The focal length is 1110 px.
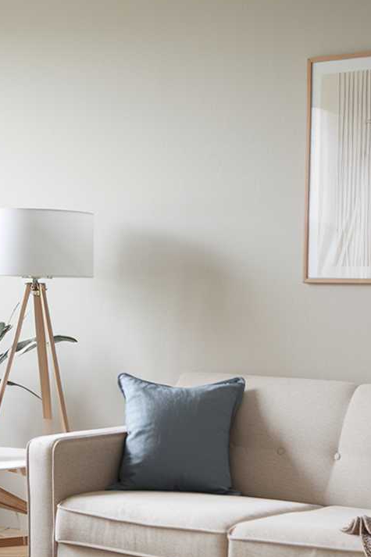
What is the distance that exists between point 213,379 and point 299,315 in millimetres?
390

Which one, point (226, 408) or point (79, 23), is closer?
point (226, 408)

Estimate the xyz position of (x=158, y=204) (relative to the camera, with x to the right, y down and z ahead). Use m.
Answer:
(-0.11, -0.29, 4.44)

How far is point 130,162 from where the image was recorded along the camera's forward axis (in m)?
4.54

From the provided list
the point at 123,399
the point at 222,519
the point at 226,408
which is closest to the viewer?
the point at 222,519

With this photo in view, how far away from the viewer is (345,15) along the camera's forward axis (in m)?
3.99

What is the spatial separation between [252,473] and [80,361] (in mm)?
1164

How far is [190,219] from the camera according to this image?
435 centimetres

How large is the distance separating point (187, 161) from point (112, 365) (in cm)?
89

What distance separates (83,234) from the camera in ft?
13.9

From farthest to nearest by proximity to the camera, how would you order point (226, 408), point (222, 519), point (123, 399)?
1. point (123, 399)
2. point (226, 408)
3. point (222, 519)

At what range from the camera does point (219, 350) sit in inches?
167

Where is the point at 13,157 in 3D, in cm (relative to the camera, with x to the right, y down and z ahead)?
(-75, -53, 490)

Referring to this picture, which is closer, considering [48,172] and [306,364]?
[306,364]

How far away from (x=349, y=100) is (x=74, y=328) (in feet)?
4.99

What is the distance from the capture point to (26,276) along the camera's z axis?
4.11 m

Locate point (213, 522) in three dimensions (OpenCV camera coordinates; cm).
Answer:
(8, 71, 317)

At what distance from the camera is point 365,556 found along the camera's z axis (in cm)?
285

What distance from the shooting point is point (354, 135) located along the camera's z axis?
12.9ft

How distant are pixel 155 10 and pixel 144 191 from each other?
28.0 inches

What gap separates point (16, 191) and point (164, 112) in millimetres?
836

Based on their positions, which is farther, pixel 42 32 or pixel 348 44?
pixel 42 32

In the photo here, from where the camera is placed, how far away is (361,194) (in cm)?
392
